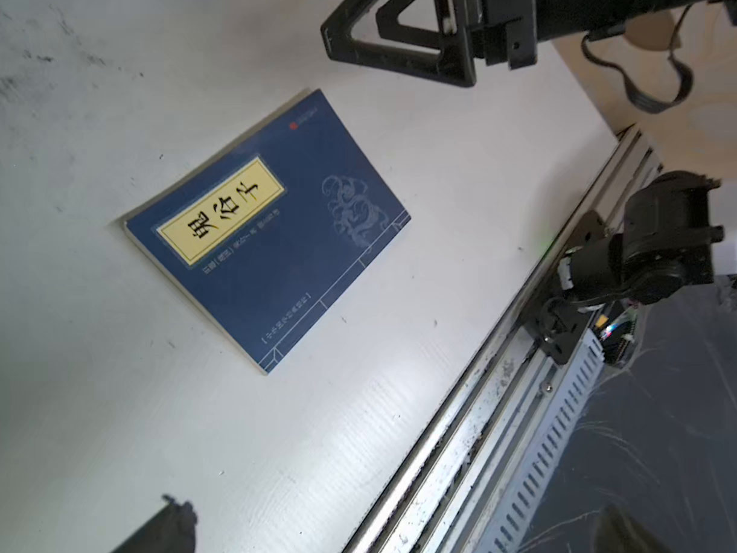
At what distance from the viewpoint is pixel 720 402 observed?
0.505 metres

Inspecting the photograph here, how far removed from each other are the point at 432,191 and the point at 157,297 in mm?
253

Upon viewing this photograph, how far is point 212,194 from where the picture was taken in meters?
0.308

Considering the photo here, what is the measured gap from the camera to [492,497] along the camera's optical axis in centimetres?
33.5

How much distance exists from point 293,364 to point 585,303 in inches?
12.10

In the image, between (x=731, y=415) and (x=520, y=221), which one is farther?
(x=731, y=415)

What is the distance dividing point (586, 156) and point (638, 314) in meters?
0.202

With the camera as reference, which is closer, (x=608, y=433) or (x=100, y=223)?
(x=100, y=223)

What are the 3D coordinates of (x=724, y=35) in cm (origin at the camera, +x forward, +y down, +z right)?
(48.4, -27.7, 44.0)

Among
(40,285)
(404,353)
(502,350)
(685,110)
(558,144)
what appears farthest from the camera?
(685,110)

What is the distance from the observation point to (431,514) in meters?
0.317

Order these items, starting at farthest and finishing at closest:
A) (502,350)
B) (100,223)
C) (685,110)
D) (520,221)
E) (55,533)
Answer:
(685,110) → (520,221) → (502,350) → (100,223) → (55,533)

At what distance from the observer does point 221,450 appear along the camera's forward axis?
270 millimetres

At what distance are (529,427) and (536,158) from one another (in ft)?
0.957

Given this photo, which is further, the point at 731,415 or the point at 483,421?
the point at 731,415

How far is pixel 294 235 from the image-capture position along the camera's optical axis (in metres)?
0.324

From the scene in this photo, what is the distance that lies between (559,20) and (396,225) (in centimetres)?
19.8

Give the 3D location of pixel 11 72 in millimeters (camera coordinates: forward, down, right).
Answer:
(284, -123, -230)

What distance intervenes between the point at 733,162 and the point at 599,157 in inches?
7.87

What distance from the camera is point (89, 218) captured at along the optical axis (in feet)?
0.911

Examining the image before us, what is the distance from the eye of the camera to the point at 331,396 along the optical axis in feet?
1.004

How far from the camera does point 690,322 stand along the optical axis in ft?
1.712

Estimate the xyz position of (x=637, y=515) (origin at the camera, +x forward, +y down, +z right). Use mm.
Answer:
(396, 236, 284)
